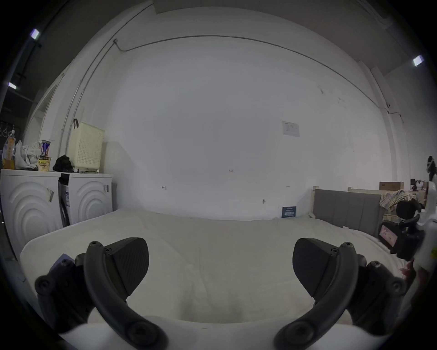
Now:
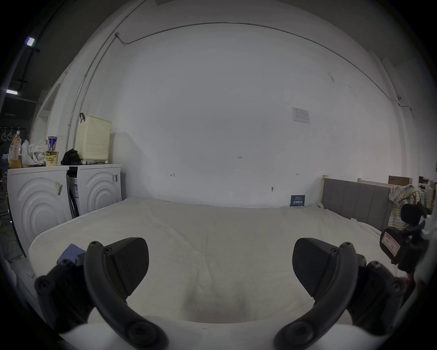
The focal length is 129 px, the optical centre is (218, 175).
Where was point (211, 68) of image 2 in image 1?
[204, 82]
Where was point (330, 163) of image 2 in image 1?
[320, 174]
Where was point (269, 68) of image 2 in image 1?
[261, 82]
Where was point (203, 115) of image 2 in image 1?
[195, 128]
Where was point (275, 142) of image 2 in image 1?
[266, 155]
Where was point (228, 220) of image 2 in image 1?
[220, 233]
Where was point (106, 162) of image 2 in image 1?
[97, 171]
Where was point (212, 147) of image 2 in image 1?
[204, 160]
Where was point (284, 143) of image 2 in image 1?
[275, 156]
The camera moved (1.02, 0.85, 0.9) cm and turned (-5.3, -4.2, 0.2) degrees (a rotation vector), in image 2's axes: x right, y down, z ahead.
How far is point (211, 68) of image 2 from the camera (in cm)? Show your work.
In image 1: (204, 82)
Lens distortion: too large to triangulate
Estimated depth ≈ 113.3 cm
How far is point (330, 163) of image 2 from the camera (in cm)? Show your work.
In image 1: (320, 174)
Lens distortion: too large to triangulate
Estimated depth ≈ 112.3 cm
